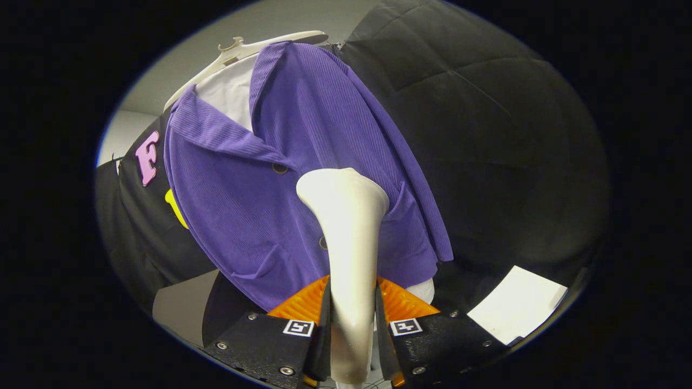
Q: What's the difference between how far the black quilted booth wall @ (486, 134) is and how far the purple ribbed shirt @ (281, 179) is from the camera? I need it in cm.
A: 21.5 cm
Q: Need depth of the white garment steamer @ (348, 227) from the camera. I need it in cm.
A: 12.3 cm
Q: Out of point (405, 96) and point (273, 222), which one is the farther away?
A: point (405, 96)
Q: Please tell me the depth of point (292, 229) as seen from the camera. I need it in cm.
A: 21.8 cm
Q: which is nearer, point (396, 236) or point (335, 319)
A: point (335, 319)
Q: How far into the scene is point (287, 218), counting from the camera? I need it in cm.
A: 21.4 cm
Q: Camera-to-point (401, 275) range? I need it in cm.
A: 25.9 cm
